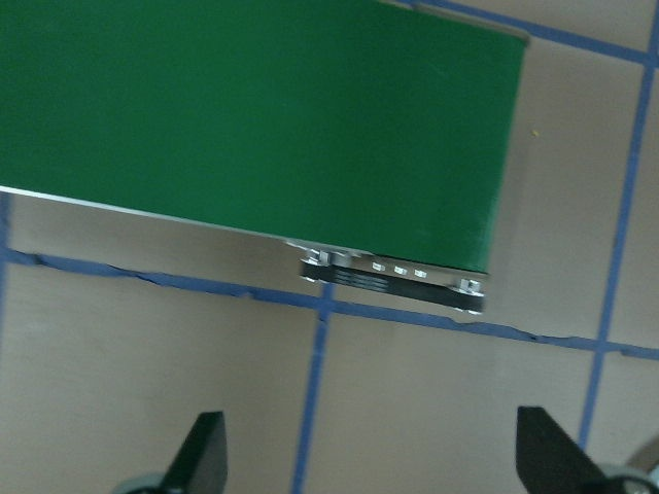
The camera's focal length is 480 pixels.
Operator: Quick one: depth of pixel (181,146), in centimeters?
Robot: About 30.8 centimeters
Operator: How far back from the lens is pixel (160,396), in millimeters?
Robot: About 390 millimeters
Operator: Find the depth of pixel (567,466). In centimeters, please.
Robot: About 11.3 centimeters
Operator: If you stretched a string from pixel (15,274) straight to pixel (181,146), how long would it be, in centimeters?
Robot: About 18.5 centimeters
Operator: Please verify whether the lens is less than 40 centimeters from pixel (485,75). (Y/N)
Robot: Y
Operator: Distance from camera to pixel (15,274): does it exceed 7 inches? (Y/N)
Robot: Y
